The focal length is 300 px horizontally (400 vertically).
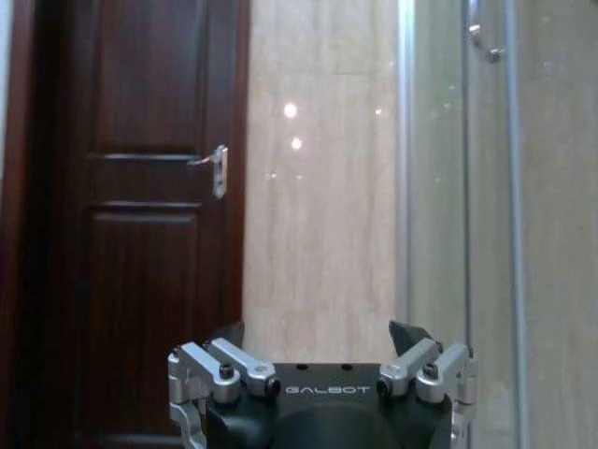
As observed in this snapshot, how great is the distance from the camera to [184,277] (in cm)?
109.8

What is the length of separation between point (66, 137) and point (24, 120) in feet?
0.418

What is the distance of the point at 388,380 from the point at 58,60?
4.889 ft

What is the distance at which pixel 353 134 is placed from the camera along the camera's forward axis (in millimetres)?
1033

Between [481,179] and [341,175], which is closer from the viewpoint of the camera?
[481,179]

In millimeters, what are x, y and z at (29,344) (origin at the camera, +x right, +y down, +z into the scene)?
(-947, 304, 1031)

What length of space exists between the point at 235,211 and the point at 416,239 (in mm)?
590

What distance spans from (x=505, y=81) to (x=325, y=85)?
592mm

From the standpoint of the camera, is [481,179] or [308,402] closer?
[308,402]

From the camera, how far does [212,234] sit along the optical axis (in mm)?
1107

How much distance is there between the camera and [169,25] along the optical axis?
116.5 cm

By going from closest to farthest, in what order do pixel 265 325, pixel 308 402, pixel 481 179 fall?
1. pixel 308 402
2. pixel 481 179
3. pixel 265 325

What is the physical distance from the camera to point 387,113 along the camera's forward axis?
1038 mm

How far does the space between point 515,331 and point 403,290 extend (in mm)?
452

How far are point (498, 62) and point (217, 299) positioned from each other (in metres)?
0.964

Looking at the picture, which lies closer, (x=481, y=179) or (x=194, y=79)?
(x=481, y=179)

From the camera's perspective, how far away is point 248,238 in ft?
3.310

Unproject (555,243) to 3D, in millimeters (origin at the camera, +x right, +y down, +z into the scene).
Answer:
(824, 39, 976)

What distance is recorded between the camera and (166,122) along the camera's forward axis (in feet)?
3.736

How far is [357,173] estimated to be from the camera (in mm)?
1024

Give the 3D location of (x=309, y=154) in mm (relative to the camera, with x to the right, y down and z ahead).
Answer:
(23, -188, 1029)

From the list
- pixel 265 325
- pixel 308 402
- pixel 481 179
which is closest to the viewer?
pixel 308 402

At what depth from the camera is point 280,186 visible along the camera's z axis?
102.2 cm
